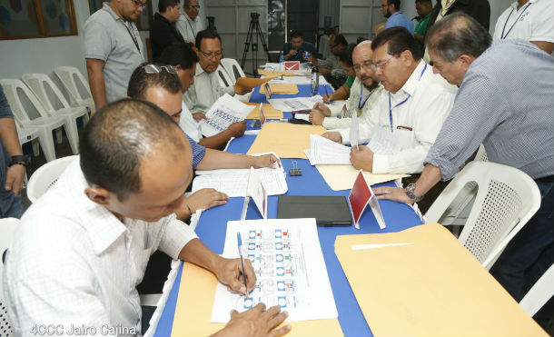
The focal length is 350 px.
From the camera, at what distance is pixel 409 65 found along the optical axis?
6.06 feet

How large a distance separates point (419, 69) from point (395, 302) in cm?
140

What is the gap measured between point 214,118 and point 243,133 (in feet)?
1.18

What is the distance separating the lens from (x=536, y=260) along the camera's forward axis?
5.42 feet

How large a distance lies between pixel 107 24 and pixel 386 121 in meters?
1.99

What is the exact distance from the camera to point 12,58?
3.50 m

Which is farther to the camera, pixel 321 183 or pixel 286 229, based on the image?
pixel 321 183

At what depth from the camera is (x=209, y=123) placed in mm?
2461

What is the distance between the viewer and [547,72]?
1367 mm

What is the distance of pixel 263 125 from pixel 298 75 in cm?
248

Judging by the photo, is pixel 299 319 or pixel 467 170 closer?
pixel 299 319

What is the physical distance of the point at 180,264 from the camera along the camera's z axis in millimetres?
1033

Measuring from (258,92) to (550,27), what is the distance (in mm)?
2356

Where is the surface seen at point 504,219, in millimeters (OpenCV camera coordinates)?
(809, 181, 1255)

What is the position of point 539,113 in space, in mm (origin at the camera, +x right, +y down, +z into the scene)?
(1008, -212, 1353)

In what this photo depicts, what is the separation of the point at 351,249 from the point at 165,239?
56 centimetres

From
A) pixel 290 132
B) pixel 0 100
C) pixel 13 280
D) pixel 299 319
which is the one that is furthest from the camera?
pixel 290 132

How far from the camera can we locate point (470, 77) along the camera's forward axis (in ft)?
4.17

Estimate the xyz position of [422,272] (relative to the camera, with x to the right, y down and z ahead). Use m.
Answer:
(0.39, 0.28, 0.94)

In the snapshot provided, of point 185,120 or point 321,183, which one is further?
point 185,120

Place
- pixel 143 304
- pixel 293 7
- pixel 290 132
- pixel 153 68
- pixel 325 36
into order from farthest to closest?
pixel 293 7 > pixel 325 36 > pixel 290 132 > pixel 153 68 > pixel 143 304

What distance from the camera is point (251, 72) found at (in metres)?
9.01

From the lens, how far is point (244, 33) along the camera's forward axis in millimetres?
8789
